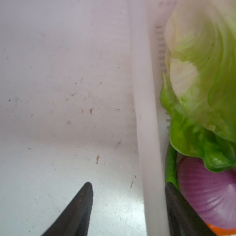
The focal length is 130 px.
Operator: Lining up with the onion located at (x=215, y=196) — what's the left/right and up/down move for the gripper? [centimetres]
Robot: 8.3cm to the right and 3.1cm down.
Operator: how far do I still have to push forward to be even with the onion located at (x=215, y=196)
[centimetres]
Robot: 1.6cm.
